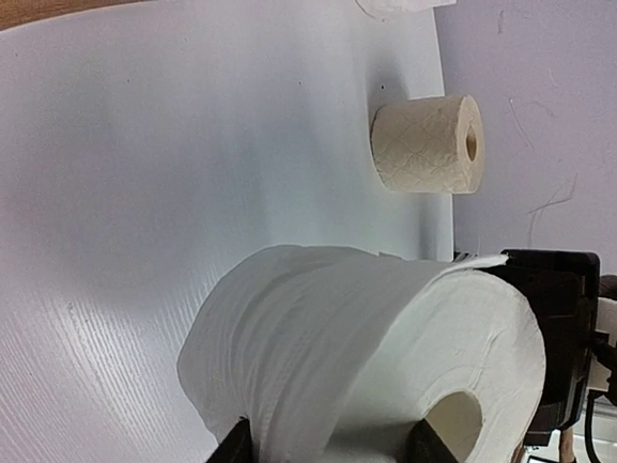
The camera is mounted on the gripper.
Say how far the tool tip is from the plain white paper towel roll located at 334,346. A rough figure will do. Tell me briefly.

0.03 m in a straight line.

